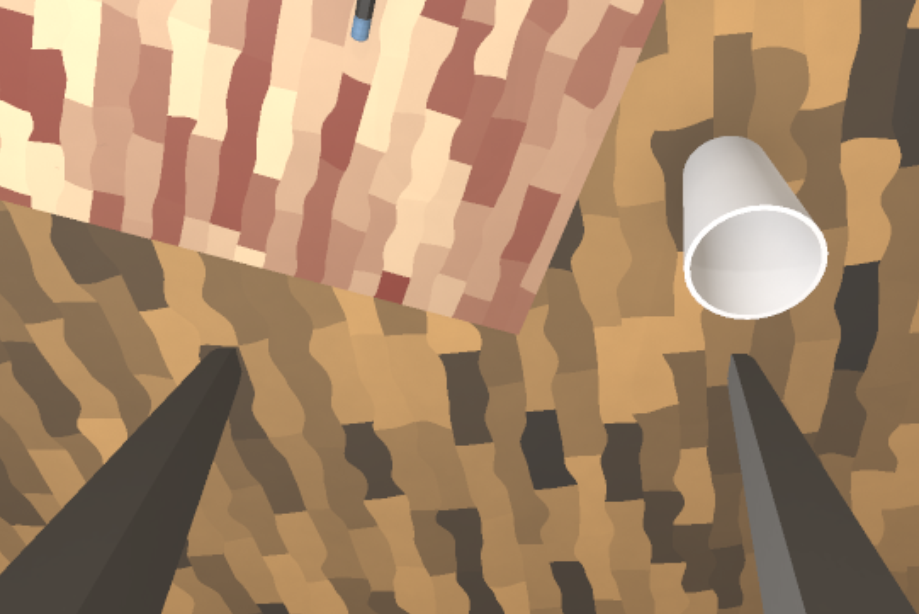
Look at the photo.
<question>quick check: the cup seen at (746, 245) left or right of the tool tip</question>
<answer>Right</answer>
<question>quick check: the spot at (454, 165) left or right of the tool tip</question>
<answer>Left</answer>
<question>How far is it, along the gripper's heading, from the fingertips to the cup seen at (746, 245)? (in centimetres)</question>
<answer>~33.3 cm</answer>
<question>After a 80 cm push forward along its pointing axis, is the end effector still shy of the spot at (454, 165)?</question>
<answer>No</answer>
